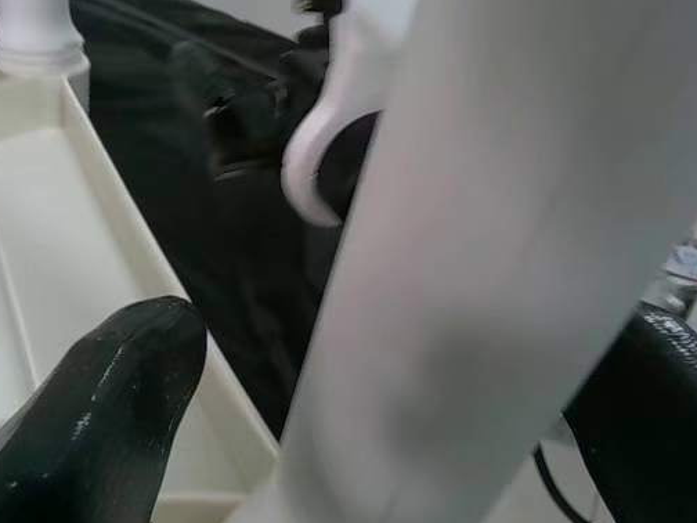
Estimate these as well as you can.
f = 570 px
| larger camera distance pixel (71, 166) or pixel (150, 353) | pixel (71, 166) |
| depth of pixel (58, 372) | 6.8 cm |
| estimated depth of pixel (433, 493) | 8.1 cm |
| distance camera to pixel (440, 310) | 6.5 cm |
| pixel (58, 372) ↔ pixel (414, 393) distance | 4.4 cm |
| pixel (150, 353)–pixel (433, 493) distance | 4.4 cm |
| pixel (414, 393) depth (from camera) | 7.1 cm |
